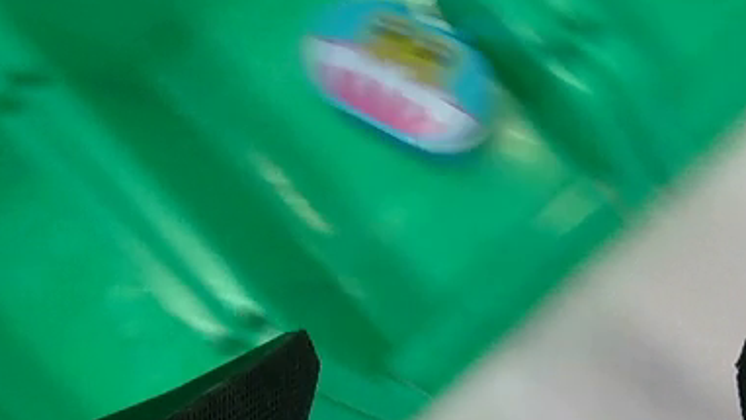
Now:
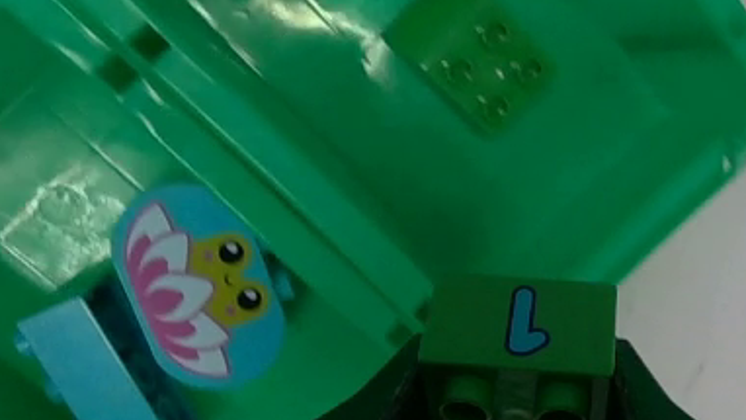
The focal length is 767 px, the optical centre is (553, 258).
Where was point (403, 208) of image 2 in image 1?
hidden
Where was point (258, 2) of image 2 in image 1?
out of view
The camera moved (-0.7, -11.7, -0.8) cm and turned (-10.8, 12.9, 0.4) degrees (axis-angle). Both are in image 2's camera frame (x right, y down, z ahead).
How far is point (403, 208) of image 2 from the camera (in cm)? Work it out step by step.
In image 1: hidden, so can't triangulate
Depth ≈ 26.4 cm
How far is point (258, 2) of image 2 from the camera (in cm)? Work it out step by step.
In image 1: out of view, so can't triangulate
Depth ≈ 23.5 cm
